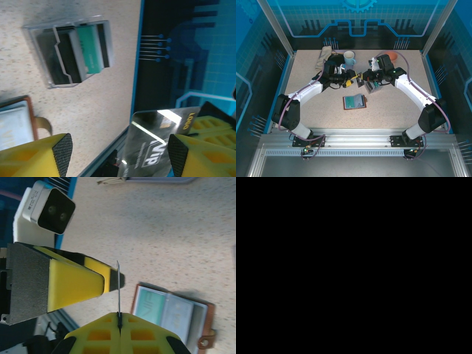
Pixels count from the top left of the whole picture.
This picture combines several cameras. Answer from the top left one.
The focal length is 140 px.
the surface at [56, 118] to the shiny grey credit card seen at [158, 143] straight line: 238mm
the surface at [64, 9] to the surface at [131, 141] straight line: 273mm
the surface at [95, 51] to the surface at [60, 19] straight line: 88mm
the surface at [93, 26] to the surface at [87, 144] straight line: 313mm
